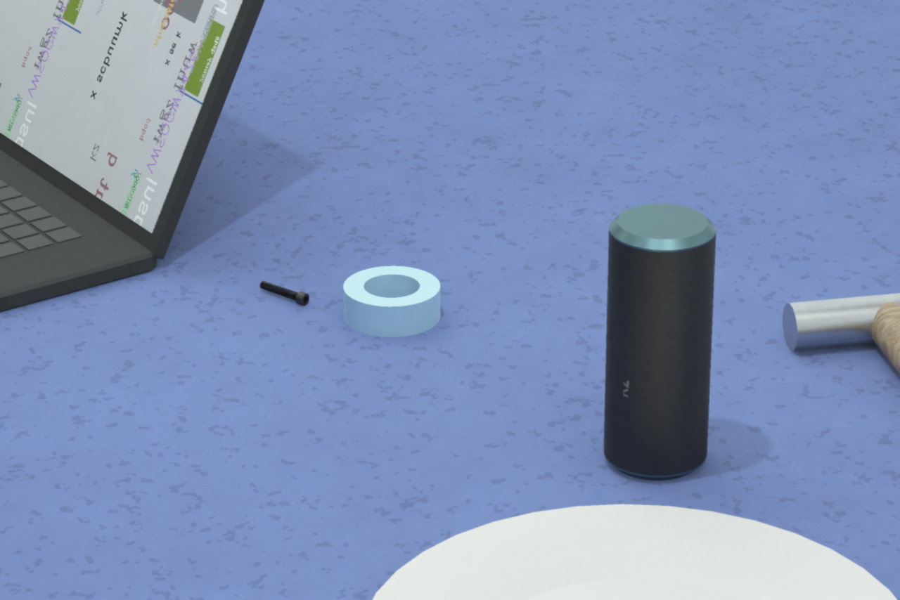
Find the depth of the can near 659,341. No need to be exact.
1.5 m
Find the depth of the point at 261,431. No need to be exact.
1.5 m
Find the depth of the bolt near 286,293. No need to be exact.
1.7 m
Find the depth of the point at 166,184. No need to be exact.
1.7 m
